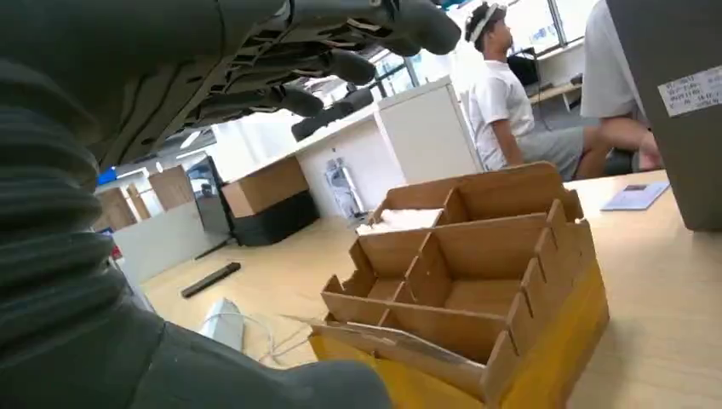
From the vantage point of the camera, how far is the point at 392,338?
9.72 inches

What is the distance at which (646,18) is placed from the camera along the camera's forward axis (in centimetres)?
27.8

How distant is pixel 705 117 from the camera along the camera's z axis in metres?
0.289

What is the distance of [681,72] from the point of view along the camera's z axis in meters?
0.283

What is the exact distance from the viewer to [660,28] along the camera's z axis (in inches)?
10.86

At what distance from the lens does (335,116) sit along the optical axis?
2.440 ft

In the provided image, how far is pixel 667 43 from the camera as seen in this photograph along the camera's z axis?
27.8 cm

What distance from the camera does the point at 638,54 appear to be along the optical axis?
29.6 cm
